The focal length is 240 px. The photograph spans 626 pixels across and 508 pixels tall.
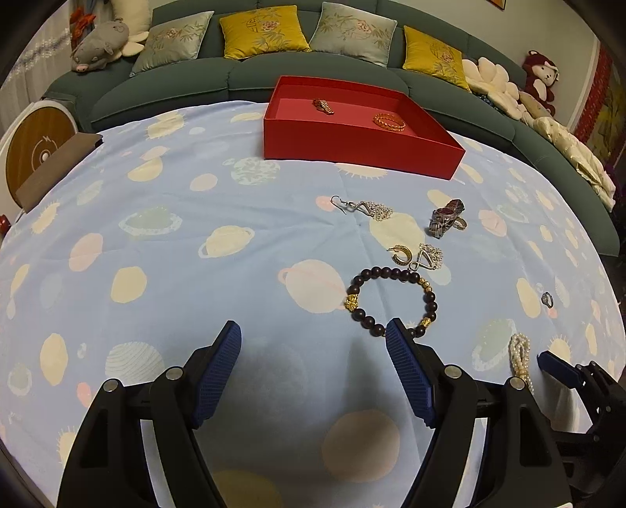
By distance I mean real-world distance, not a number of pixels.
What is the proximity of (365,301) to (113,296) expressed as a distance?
0.194 meters

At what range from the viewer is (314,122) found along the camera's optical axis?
21.4 cm

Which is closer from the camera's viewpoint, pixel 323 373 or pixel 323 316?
pixel 323 373

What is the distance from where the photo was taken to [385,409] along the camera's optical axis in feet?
0.402

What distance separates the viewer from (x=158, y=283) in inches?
6.01

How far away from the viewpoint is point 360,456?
0.343 ft

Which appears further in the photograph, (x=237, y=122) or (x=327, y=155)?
(x=237, y=122)

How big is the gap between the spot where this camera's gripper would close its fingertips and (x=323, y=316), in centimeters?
2.5

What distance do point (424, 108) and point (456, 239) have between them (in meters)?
0.892

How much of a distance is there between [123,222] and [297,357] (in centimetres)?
20.5

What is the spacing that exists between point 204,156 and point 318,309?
0.746 ft

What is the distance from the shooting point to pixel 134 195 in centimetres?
20.3

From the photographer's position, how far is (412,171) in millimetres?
267

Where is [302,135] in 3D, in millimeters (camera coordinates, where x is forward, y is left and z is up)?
(226, 12, 132)

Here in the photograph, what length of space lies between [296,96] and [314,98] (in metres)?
0.034

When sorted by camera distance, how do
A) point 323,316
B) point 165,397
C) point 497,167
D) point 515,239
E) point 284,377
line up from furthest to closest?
point 497,167 → point 515,239 → point 323,316 → point 284,377 → point 165,397

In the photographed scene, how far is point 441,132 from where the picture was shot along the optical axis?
278mm

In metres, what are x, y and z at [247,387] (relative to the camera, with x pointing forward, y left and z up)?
(0.124, 0.039, -0.072)

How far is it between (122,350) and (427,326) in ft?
0.708

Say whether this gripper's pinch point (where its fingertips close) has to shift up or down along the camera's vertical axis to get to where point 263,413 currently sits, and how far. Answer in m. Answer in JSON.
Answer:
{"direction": "down", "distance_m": 0.050}

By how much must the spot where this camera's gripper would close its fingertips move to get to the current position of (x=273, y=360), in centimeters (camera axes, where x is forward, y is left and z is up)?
(0.4, 2.4, -2.4)

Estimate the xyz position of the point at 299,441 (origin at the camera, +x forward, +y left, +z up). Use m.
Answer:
(0.108, 0.008, -0.100)

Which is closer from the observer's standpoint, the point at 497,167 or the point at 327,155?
the point at 327,155

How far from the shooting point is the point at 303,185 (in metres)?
0.229

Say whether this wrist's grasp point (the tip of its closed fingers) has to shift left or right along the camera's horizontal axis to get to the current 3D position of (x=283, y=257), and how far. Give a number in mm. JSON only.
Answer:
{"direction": "left", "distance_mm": 23}

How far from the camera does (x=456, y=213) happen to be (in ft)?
0.742

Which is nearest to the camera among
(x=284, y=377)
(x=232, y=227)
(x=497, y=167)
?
(x=284, y=377)
